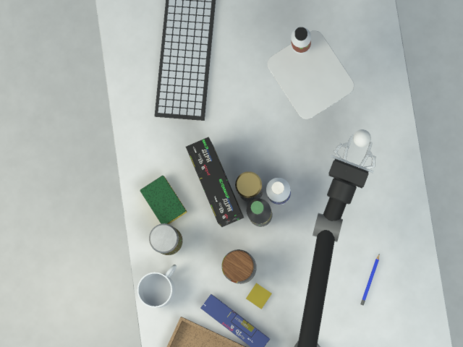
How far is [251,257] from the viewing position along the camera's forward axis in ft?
9.763

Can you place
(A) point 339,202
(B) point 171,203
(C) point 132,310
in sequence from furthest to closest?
(C) point 132,310 → (B) point 171,203 → (A) point 339,202

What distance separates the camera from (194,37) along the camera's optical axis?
3.131m

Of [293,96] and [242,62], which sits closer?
[293,96]

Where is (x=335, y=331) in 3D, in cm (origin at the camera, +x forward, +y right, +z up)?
(303.9, 26.2, -39.9)

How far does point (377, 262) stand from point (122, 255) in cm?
118.9

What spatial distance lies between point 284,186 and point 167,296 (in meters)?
0.419

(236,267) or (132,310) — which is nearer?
(236,267)

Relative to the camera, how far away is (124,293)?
13.018ft

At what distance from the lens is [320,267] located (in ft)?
9.217

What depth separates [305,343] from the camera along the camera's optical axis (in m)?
2.717

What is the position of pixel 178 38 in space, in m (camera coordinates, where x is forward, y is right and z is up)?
(3.134, -0.138, 0.351)

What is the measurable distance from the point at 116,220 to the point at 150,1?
104.2 centimetres

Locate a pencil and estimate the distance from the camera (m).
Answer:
(370, 280), 3.040 m

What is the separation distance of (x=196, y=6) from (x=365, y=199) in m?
0.666

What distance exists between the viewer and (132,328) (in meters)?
3.953

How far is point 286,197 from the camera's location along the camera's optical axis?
2987 mm

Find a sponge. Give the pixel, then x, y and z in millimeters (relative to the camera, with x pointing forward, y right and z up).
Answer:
[163, 200], at (3067, -174, -69)

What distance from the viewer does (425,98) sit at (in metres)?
3.982
